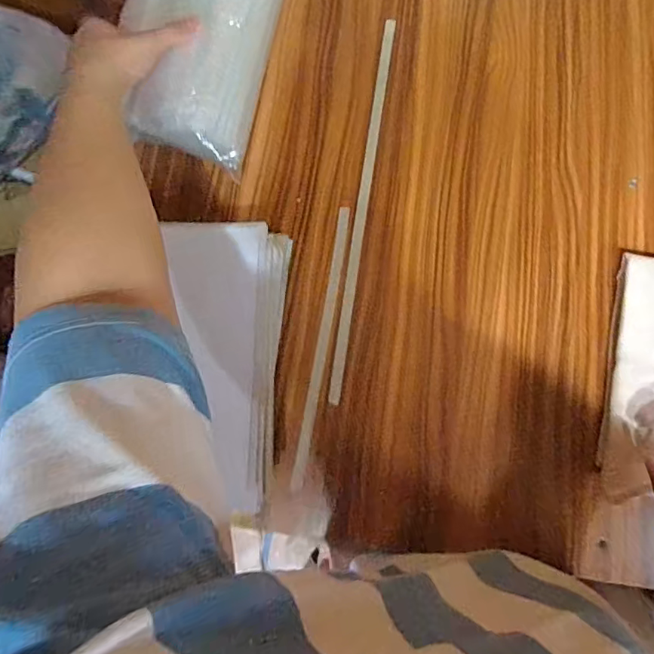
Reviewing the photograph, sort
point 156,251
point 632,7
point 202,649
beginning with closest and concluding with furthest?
point 202,649 < point 156,251 < point 632,7

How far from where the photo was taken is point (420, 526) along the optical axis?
565 millimetres

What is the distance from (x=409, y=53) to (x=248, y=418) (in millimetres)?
475

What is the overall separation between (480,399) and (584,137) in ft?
1.141

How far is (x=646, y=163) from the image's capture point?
541mm

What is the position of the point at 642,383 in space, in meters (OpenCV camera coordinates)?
(0.348, 0.059, 0.522)

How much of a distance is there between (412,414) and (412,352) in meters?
0.068

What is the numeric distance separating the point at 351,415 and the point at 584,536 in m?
0.281

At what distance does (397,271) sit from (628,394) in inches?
11.36

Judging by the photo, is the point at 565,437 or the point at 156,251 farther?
the point at 565,437

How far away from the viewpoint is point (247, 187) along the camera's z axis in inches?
22.77

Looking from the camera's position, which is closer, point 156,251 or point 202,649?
point 202,649

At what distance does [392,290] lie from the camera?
1.865ft

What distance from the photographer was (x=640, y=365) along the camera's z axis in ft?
1.718

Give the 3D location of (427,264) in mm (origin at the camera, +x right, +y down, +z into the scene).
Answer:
(121, -78, 564)

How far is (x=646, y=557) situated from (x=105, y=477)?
1.858 feet

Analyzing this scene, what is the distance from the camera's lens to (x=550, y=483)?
21.85 inches

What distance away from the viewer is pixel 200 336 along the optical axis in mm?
510

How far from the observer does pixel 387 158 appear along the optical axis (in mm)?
568

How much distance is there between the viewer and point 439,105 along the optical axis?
56.2cm

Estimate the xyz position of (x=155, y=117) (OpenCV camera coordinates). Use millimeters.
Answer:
(-179, -224, 497)

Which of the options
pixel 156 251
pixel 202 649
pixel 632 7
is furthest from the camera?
pixel 632 7
